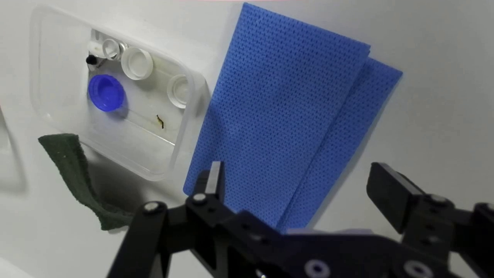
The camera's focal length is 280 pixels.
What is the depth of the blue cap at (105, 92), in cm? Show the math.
Physical size ~ 3.9 cm
Edges: (97, 75), (114, 109)
Size in the image = sqrt((114 - 97)**2 + (109 - 75)**2) = 38 px
Distance from the camera = focal length * physical size / size in the image = 280 * 3.9 / 38 = 28.7 cm
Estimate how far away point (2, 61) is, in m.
0.36
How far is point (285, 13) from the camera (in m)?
0.23
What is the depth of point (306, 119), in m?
0.24
